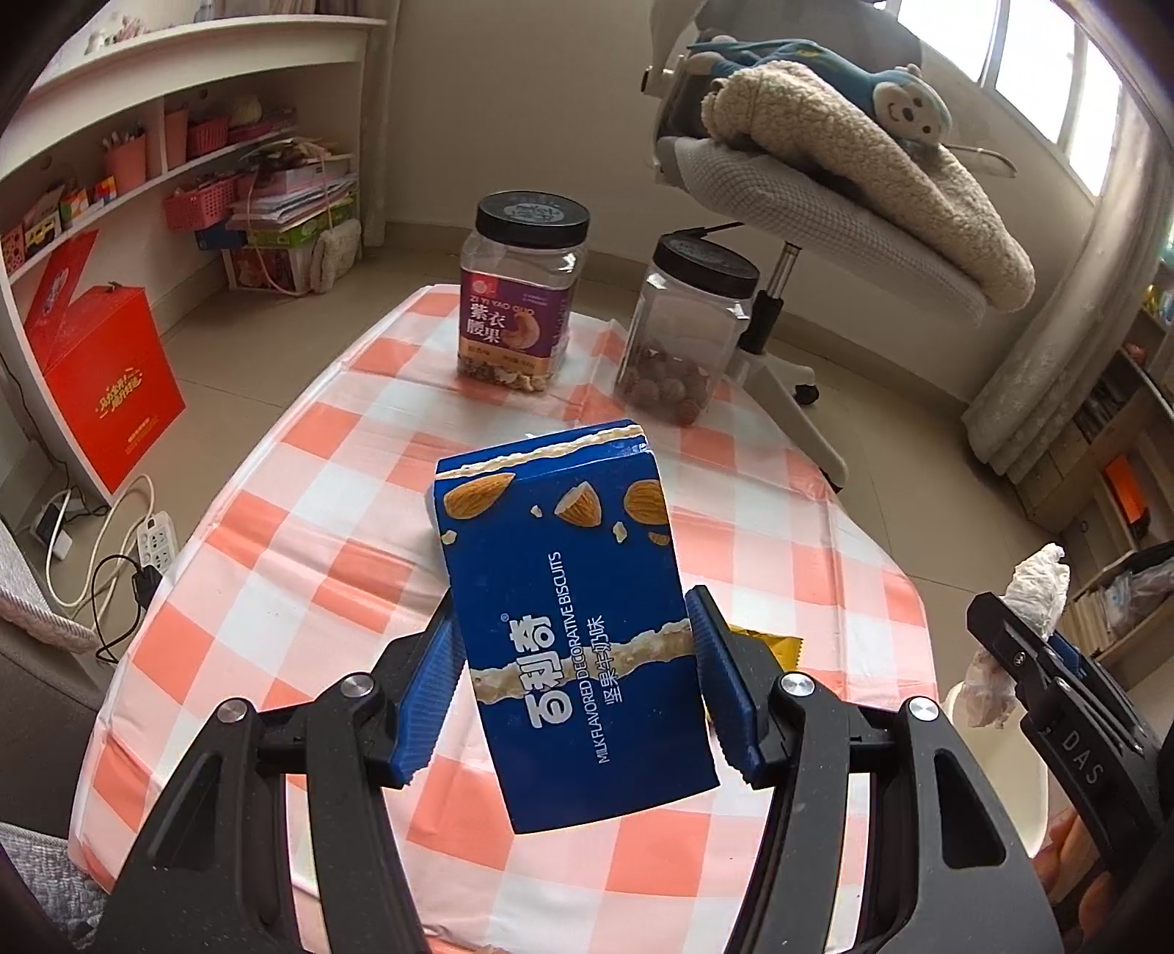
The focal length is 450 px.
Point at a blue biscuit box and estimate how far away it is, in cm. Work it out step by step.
Pixel: (566, 588)
Edge pixels: (465, 652), (685, 603)
Size in the image = √((685 − 465)² + (652 − 603)²) = 225 px
Real size ≈ 5.2 cm
Distance = focal length × real size / size in the image = 450 × 5.2 / 225 = 10.4 cm
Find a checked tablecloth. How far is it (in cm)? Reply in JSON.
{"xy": [309, 528], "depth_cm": 28.4}
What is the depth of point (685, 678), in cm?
9.9
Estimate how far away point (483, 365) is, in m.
0.401
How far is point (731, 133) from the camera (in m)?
0.351
